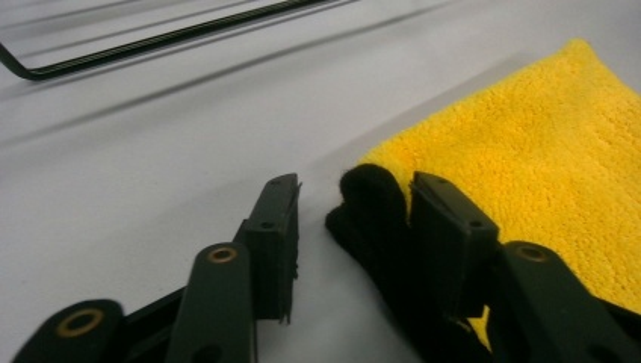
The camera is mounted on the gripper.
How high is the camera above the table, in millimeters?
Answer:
~108 mm.
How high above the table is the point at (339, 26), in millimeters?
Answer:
~0 mm.
